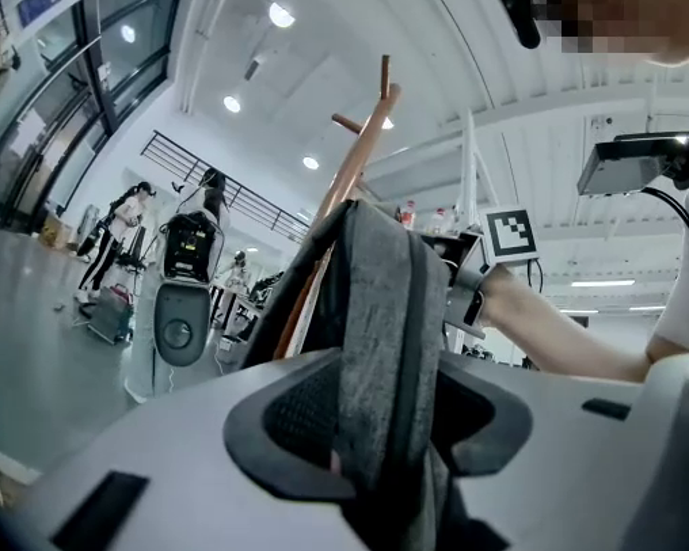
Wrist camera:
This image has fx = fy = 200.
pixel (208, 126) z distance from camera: 4.34 meters.
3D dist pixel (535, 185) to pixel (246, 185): 6.61 meters.
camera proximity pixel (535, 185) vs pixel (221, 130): Pixel (535, 185).
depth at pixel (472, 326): 0.20 meters.
